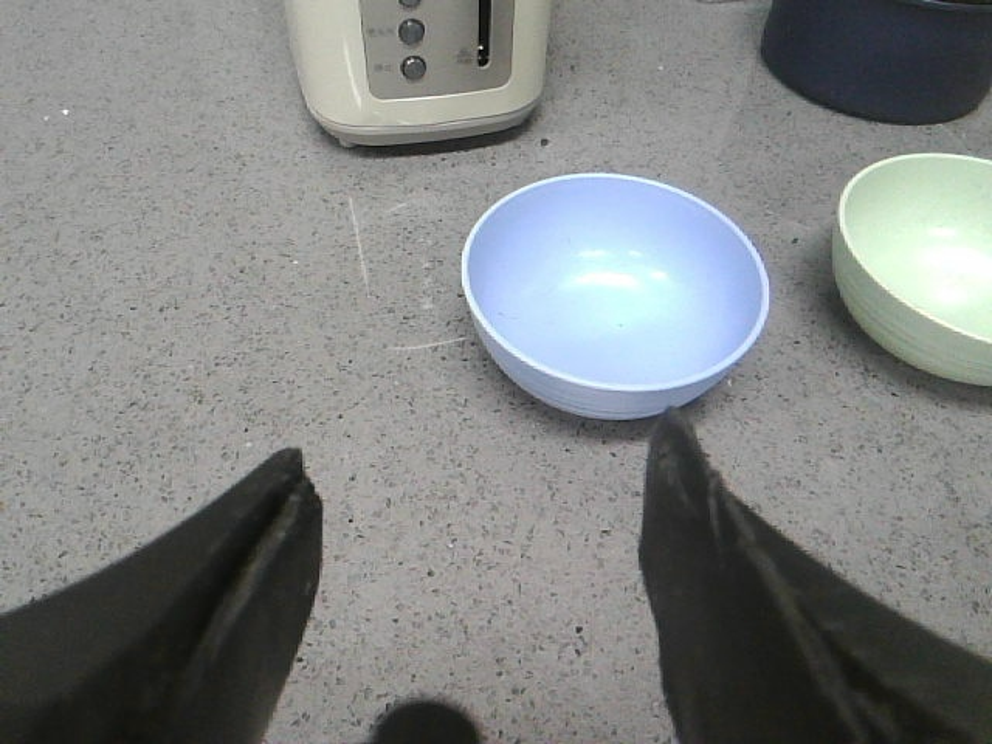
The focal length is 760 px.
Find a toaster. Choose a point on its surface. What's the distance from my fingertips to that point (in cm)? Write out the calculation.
Where the fingertips would meet: at (494, 557), depth ≈ 11.6 cm
Toaster: at (391, 70), depth ≈ 42.2 cm
Forward = object depth - fingertip depth = 42.2 - 11.6 = 30.6 cm
Right of the fingertips ≈ -5.8 cm
Down from the fingertips ≈ -18.1 cm
Distance = √(forward² + right² + down²) = √(30.6² + (-5.8)² + (-18.1)²) = 36.0 cm
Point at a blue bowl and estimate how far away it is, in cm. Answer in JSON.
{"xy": [617, 293], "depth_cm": 38.7}
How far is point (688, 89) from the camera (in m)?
0.529
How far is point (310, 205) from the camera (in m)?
0.440
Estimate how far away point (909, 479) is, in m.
0.332
